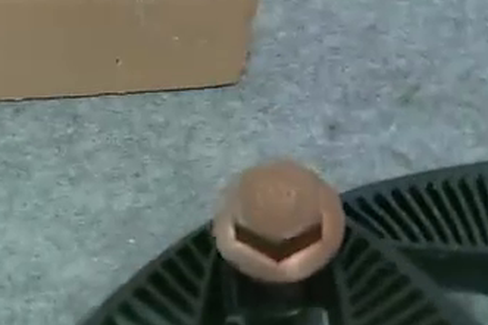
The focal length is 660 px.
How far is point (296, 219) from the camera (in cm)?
10.4
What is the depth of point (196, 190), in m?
0.330
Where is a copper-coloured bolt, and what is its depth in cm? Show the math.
Pixel: (278, 225)
Opposite edges: (253, 277), (307, 169)
Size in the image = sqrt((307 - 253)**2 + (277 - 169)**2) = 121 px
Real size ~ 1.9 cm
Distance = focal length * real size / size in the image = 660 * 1.9 / 121 = 10.4 cm
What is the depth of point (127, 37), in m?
0.337
